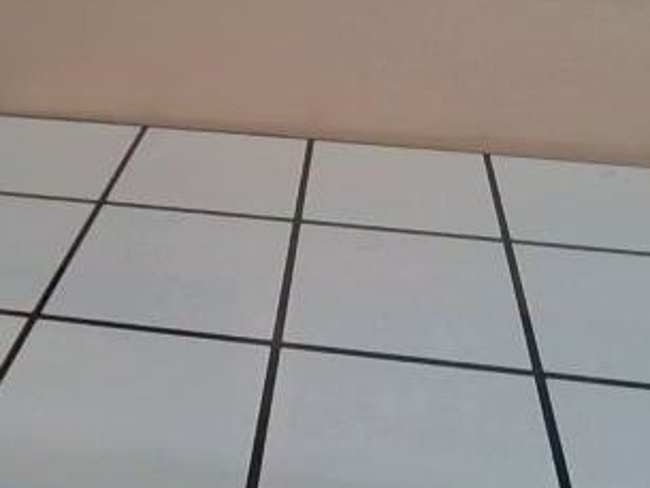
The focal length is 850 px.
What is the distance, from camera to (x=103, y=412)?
0.289 meters

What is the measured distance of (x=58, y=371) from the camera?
0.304 meters

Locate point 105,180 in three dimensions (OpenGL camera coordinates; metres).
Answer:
(-0.117, 0.034, -0.442)

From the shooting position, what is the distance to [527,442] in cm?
29.8

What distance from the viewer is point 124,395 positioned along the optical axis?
0.298m

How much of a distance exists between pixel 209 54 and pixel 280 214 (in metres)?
0.121

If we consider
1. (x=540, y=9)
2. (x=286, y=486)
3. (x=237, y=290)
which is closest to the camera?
(x=286, y=486)

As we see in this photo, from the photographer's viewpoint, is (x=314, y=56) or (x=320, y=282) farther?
(x=314, y=56)

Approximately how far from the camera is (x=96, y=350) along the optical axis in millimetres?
318

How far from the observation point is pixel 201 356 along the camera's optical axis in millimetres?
320

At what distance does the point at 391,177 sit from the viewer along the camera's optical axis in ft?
1.537

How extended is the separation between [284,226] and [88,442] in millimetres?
168

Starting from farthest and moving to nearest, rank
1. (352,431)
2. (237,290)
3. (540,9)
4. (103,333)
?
(540,9) → (237,290) → (103,333) → (352,431)

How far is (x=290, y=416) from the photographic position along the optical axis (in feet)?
0.974

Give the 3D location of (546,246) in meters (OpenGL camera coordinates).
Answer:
(0.103, -0.001, -0.417)

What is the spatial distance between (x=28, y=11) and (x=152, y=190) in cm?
14.2

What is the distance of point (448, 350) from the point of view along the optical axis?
339 millimetres

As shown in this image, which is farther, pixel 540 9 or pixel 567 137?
pixel 567 137

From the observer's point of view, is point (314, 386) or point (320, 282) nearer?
point (314, 386)

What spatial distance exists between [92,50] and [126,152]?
6.8 cm

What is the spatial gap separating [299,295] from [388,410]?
76mm

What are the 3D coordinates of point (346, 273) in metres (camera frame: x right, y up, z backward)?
(0.009, -0.014, -0.381)

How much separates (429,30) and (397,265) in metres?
0.154
